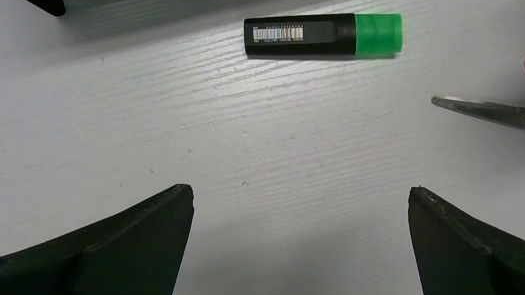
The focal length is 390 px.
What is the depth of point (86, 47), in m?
0.26
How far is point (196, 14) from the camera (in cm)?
26.1
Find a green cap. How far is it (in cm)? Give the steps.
Location: (378, 31)
Edges: (357, 35), (402, 35)
Apparent span = 402 - 357 = 45 px
Actual span ~ 3.1 cm
Distance = focal length * actual span / apparent span = 390 * 3.1 / 45 = 26.9 cm
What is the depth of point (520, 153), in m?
0.28
